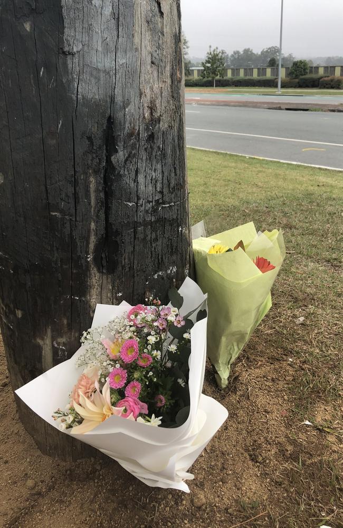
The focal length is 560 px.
Is it more than 700 millimetres from the camera to the spot at x=45, y=111? Answer: Yes
Where along the depth axis is the bouquet in white wrapping near x=137, y=387, counting from the camera, in millimetres? Tell me briefly. Answer: 998 millimetres from the camera.
Tell me whether the white wrapping paper near x=134, y=436 is closer to the camera than the bouquet in green wrapping near x=236, y=288. Answer: Yes
